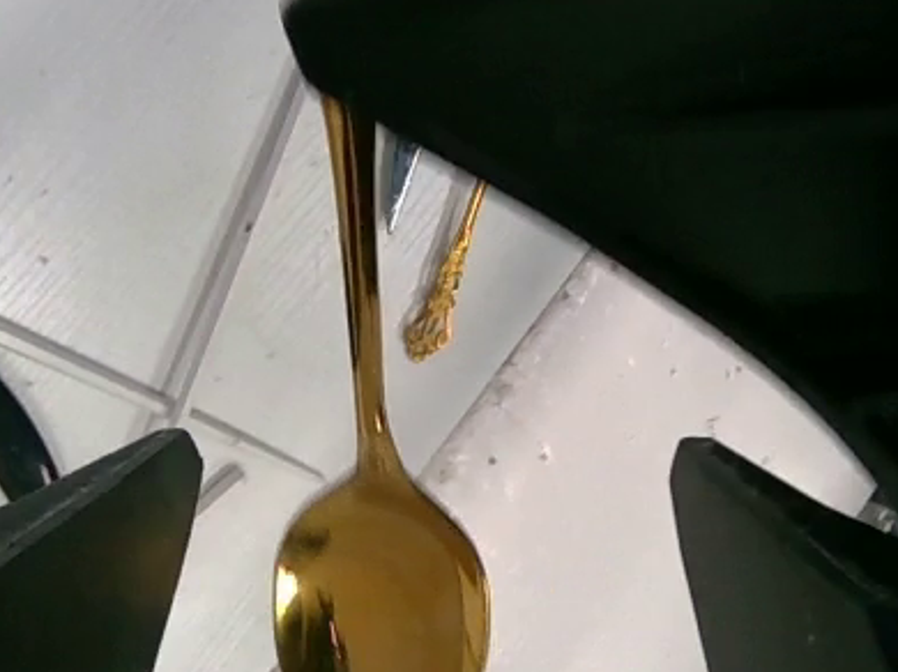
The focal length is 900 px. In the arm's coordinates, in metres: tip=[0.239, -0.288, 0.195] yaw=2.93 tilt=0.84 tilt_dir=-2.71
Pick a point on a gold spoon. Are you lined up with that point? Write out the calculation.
Gold spoon: at (378, 647)
Where the gripper would land if lowered vertically: (69, 229)
Gap right in the image ≈ -0.011 m, after correcting for the viewing angle (in raw pixels, the point is right of the landing spot)
Gap up in the image ≈ -0.039 m
Image right, in the arm's axes = (cos(yaw), sin(yaw)) = (cos(2.93), sin(2.93)) = (-0.978, 0.210)
Image up, in the arm's axes = (-sin(yaw), cos(yaw)) = (-0.210, -0.978)
Move = gap right × image right + gap up × image up = -0.011 × (-0.978, 0.210) + (-0.039) × (-0.210, -0.978) = (0.019, 0.036) m
Target = tip + move = (0.239, -0.288) + (0.019, 0.036) = (0.258, -0.252) m
Length of the move = √(0.019² + 0.036²) = 0.041 m
Lined up (within 0.02 m)? 0.041 ≥ 0.02, so no
